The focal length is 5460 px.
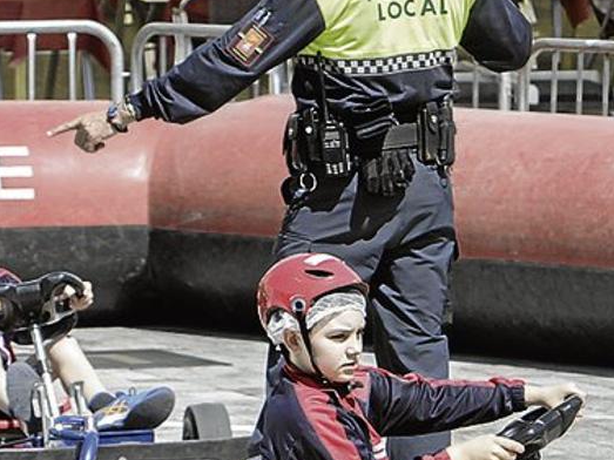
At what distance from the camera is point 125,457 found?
15.4 m

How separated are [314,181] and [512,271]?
8007 mm

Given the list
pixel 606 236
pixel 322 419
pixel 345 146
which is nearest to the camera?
pixel 322 419

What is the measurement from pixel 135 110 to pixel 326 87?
19.8 inches

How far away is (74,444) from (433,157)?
2060 millimetres

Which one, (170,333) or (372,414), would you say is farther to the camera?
(170,333)

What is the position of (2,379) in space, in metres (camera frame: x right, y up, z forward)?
(-0.91, -0.45, 16.34)

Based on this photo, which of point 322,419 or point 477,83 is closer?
point 322,419

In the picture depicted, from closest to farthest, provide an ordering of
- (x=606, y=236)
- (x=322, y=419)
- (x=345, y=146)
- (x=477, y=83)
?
(x=322, y=419) < (x=345, y=146) < (x=606, y=236) < (x=477, y=83)

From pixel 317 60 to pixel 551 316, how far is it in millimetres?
7988

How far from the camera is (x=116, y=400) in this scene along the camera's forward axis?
16.4m

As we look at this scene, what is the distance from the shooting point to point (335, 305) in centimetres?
1163

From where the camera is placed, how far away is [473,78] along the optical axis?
28346 mm

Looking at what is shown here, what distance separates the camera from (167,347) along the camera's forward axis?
23322 millimetres

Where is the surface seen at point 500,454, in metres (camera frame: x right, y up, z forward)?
(0.41, -0.47, 11.44)

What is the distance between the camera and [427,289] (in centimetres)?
1429

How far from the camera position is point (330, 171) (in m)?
14.2

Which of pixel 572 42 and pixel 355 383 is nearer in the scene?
pixel 355 383

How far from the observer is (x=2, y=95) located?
32.4 meters

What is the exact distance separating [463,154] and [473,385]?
1046 centimetres

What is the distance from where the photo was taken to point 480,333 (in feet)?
74.3

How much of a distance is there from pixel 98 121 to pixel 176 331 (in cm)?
1033

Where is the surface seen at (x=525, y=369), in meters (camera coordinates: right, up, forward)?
(0.88, -0.56, 22.05)
